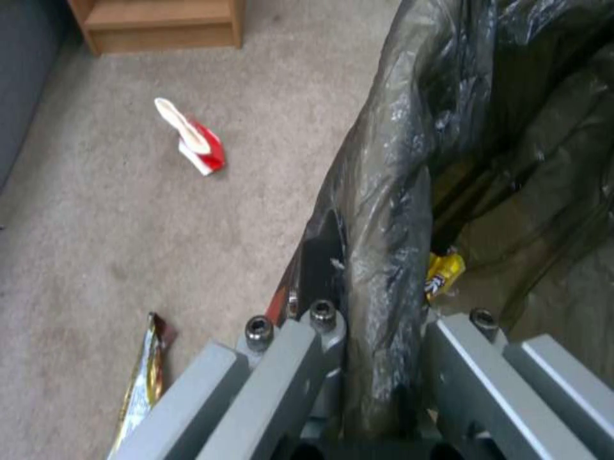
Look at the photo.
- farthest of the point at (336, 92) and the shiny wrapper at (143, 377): the point at (336, 92)
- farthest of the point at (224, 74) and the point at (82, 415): the point at (224, 74)
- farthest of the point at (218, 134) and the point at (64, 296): the point at (218, 134)
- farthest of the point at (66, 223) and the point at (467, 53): the point at (66, 223)
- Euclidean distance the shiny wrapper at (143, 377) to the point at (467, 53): 0.499 m
